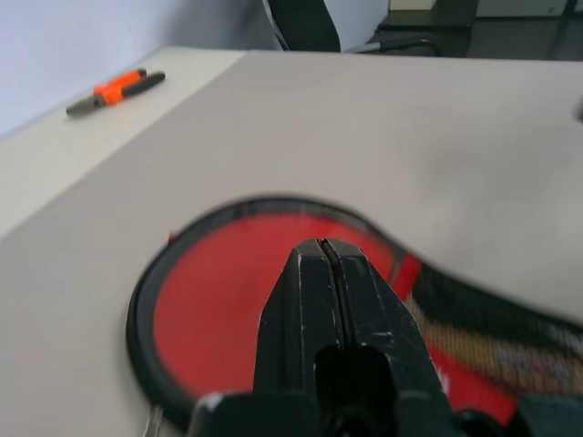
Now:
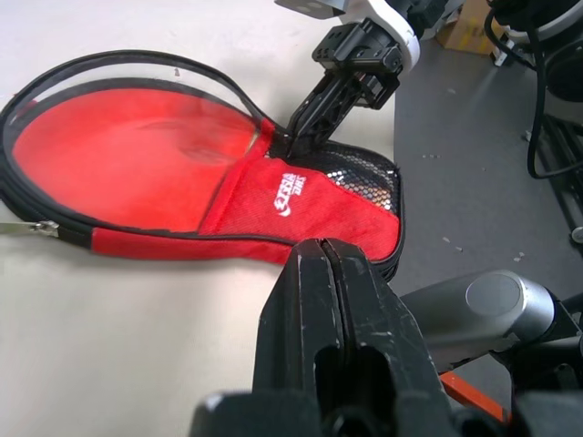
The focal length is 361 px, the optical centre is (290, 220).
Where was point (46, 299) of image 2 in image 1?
out of view
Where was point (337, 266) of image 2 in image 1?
on the gripper
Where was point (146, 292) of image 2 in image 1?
out of view
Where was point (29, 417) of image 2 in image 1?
out of view
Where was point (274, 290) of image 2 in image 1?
on the gripper
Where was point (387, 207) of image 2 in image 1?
out of view
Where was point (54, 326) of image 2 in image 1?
out of view
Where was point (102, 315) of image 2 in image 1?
out of view
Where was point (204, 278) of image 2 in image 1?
out of view
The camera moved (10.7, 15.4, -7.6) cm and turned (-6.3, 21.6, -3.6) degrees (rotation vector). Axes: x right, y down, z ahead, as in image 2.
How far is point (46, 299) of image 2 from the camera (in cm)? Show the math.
Match in image 1: out of view, so can't triangulate
Estimated depth ≈ 17.1 cm
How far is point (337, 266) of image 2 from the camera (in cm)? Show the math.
Match in image 1: it moves with the camera, so can't triangulate
Estimated depth ≈ 7.4 cm
